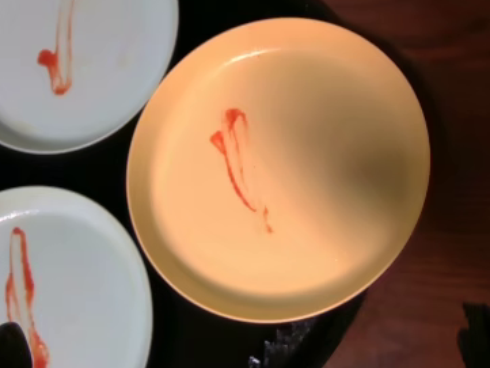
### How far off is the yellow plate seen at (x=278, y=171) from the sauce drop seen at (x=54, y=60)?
About 18.8 cm.

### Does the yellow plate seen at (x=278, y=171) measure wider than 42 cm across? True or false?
False.

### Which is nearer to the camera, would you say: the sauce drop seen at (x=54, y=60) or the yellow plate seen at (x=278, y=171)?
The yellow plate.

